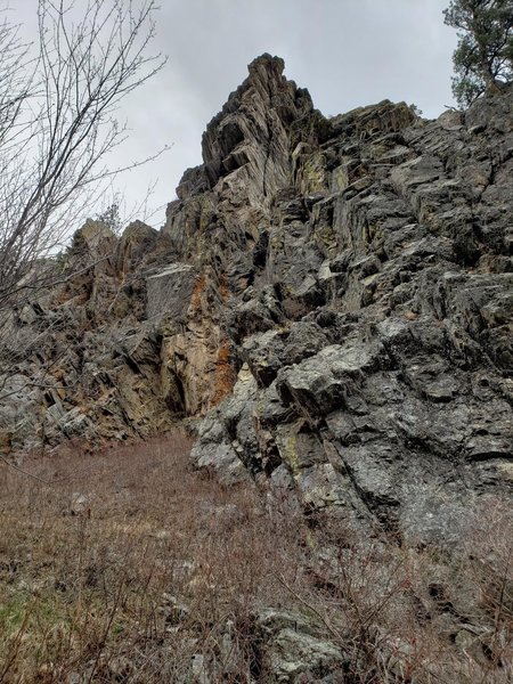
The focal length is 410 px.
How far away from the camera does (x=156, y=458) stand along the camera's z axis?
480 inches

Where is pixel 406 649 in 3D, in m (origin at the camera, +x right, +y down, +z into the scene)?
(1.03, 2.11, 2.84)

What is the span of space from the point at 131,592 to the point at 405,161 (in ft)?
47.6

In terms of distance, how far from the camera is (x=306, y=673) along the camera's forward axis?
259 cm

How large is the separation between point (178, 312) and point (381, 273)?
9.87 m

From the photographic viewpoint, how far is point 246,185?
75.8 feet

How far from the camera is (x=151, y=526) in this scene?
6566 mm

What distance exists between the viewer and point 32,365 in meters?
3.37

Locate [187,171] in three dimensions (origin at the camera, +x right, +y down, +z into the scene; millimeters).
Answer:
(-5075, -12542, 30391)

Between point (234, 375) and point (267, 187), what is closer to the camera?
point (234, 375)

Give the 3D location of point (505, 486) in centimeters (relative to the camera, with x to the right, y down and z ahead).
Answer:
(314, 182, 521)

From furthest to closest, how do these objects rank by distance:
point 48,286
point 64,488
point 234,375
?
point 234,375, point 64,488, point 48,286

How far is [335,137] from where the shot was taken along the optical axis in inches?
838

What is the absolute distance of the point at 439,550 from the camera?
4.70 meters

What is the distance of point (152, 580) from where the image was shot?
3965 millimetres

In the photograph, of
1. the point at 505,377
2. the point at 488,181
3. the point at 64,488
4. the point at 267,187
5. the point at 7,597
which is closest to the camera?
the point at 7,597

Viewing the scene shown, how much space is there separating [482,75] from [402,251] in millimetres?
17559

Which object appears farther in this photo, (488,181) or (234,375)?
(234,375)

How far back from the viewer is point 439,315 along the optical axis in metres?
7.75

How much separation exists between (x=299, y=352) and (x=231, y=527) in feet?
13.2

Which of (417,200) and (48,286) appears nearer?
(48,286)

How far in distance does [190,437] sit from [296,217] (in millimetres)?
9460

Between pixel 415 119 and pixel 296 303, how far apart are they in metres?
12.9
